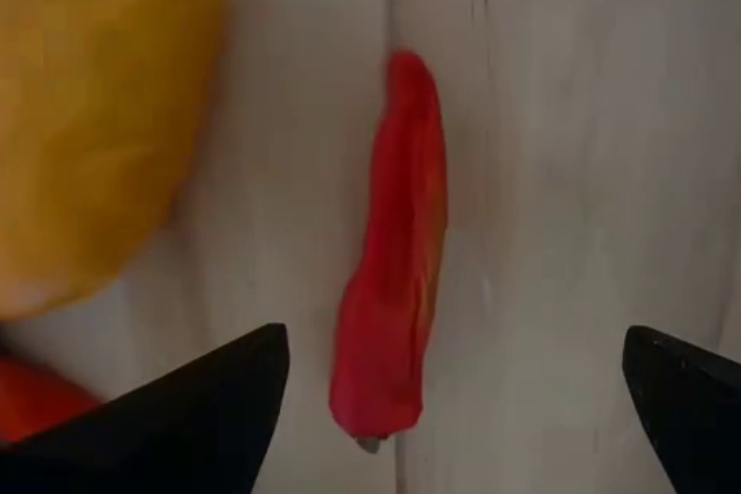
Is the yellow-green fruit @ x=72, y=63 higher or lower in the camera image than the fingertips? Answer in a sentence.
In the camera image, the yellow-green fruit @ x=72, y=63 appears higher than the fingertips.
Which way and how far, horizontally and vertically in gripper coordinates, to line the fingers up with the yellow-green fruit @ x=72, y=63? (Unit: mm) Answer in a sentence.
Aligning the claw with the yellow-green fruit @ x=72, y=63 in the gripper frame takes 87 millimetres left and 60 millimetres up.
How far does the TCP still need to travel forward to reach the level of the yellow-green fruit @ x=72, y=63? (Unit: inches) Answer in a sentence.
Along the gripper's pointing direction, the yellow-green fruit @ x=72, y=63 lies ahead of the fingertips by 0.9 inches.
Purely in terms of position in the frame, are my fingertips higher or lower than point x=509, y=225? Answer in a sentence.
In the frame, the fingertips appear lower than point x=509, y=225.
